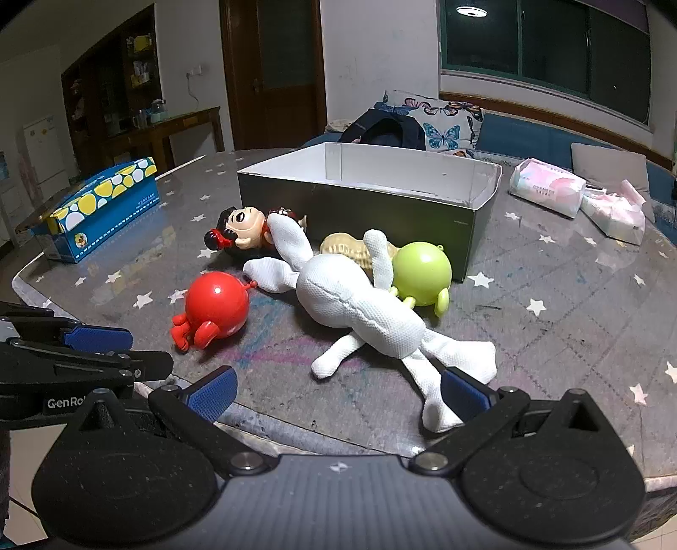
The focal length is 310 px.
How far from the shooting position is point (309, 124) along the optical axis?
2.128m

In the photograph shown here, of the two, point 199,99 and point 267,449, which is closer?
point 267,449

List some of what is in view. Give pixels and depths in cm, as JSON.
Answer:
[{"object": "white fabric stuffed doll", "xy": [360, 305], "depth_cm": 20.1}]

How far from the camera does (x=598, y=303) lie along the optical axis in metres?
0.234

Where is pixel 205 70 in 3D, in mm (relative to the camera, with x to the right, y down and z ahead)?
(-1107, -1847, 1946)

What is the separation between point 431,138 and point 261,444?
5.589 feet

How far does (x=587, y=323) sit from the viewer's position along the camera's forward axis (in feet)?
0.708

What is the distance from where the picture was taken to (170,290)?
28.9 centimetres

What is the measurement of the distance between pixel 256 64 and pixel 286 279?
261.0 centimetres

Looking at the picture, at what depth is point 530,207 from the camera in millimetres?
415

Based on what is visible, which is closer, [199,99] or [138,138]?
[138,138]

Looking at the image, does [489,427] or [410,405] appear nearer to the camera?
[489,427]

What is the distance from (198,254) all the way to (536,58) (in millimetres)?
2800

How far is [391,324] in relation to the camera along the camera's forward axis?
192 millimetres

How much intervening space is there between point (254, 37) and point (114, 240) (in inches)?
96.68

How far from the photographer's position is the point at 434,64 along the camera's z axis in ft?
4.978

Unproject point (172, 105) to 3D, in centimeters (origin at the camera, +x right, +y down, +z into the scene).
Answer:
(-154.2, -174.0, 221.9)

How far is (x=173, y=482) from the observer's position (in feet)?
0.145
